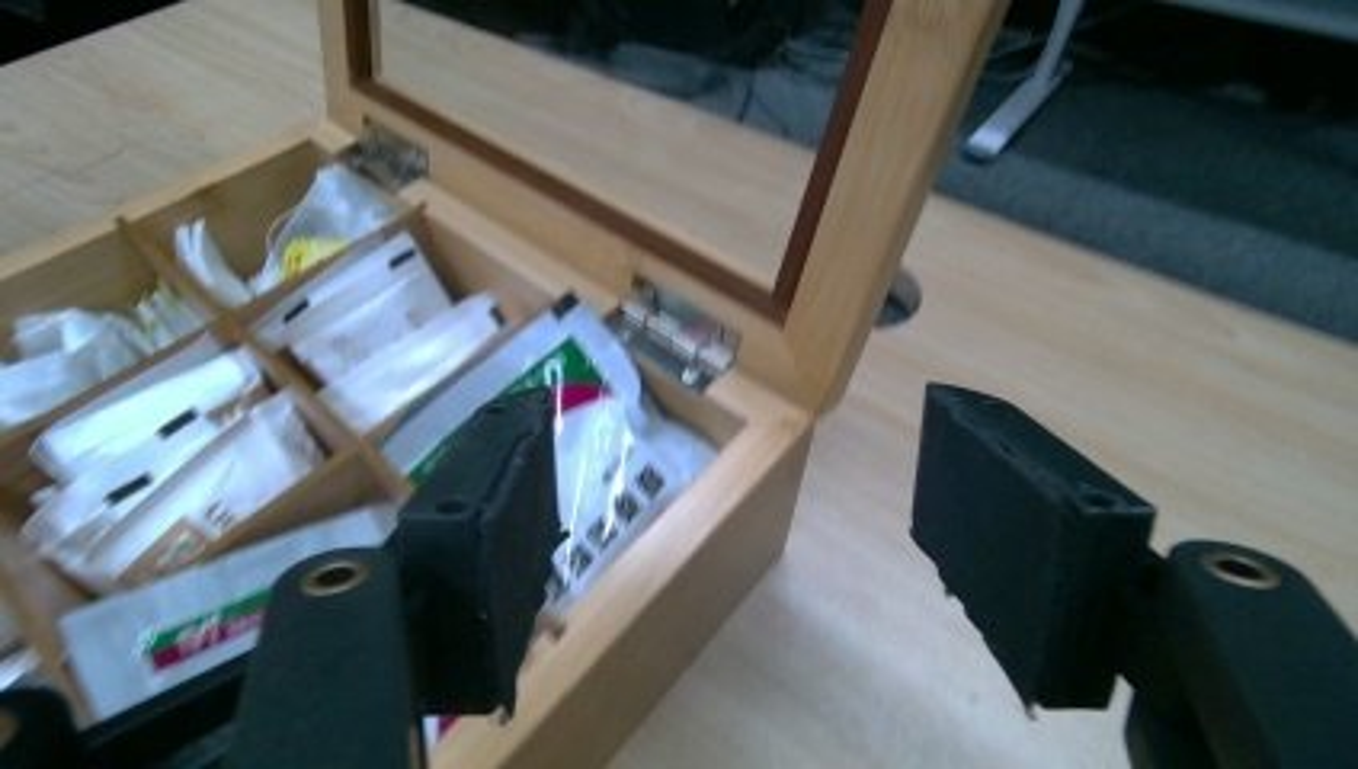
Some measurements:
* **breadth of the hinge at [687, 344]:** 17 mm
